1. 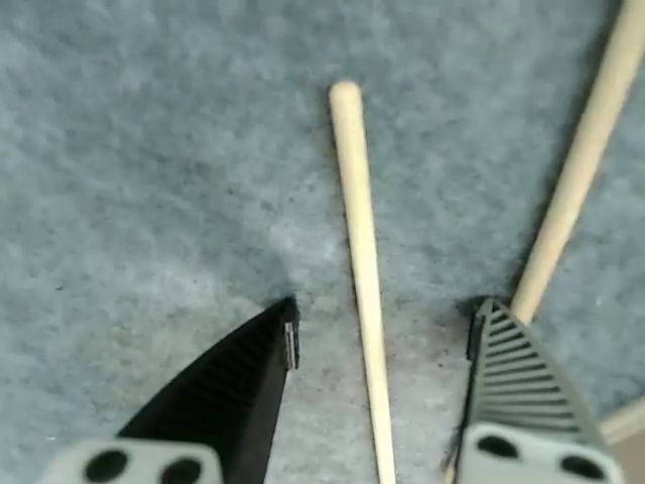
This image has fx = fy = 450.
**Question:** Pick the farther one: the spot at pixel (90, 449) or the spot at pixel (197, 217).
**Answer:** spot at pixel (197, 217)

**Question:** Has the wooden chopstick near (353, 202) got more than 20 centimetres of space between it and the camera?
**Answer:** no

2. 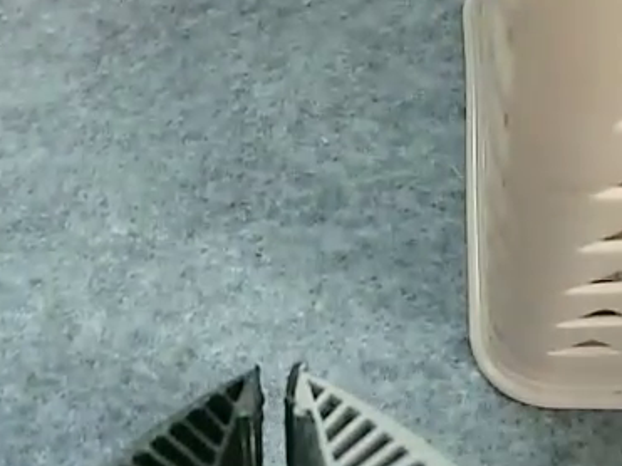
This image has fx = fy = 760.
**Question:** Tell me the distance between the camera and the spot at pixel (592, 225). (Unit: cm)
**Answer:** 10.9

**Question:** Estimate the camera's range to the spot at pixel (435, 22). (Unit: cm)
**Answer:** 24.1

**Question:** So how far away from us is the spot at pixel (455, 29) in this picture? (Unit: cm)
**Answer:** 23.8

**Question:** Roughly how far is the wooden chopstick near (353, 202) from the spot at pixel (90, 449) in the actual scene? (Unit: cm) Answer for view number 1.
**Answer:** 6.4

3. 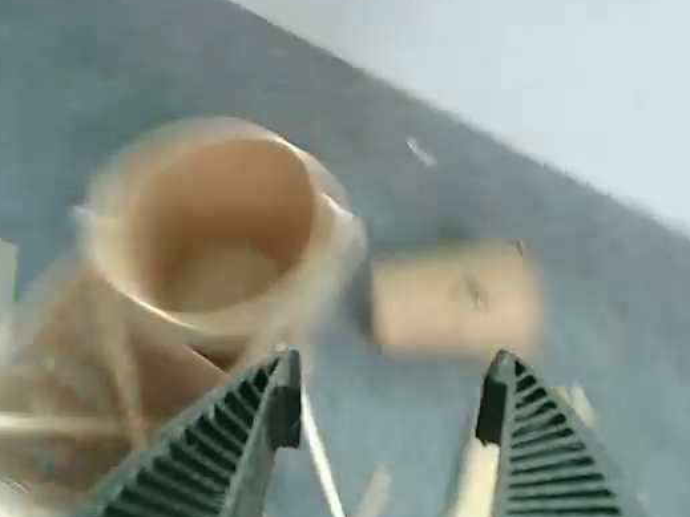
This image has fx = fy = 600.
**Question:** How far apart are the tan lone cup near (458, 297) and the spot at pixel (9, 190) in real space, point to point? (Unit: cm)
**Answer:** 29.3

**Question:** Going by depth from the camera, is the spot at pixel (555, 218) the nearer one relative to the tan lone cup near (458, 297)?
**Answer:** no

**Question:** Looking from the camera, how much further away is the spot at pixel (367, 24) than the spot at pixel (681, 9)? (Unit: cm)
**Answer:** 11.5

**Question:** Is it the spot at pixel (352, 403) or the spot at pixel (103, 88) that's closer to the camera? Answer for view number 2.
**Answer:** spot at pixel (352, 403)

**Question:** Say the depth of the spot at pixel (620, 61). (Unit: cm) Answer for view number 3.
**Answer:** 36.7

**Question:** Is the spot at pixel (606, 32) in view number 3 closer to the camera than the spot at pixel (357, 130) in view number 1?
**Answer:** no

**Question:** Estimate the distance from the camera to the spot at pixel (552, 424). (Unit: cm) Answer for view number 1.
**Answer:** 7.8

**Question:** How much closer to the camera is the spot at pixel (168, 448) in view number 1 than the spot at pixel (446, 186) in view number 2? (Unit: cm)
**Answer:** 13.4

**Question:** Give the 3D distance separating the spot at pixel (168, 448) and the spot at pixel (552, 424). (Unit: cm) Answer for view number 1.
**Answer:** 6.5

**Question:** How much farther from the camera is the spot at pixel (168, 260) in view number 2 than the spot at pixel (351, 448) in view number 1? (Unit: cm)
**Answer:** 6.1

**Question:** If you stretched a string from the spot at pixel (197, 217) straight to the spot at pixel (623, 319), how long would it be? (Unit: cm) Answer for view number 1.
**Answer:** 10.5

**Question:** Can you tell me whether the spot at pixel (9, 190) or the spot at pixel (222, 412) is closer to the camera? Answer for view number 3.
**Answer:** spot at pixel (222, 412)

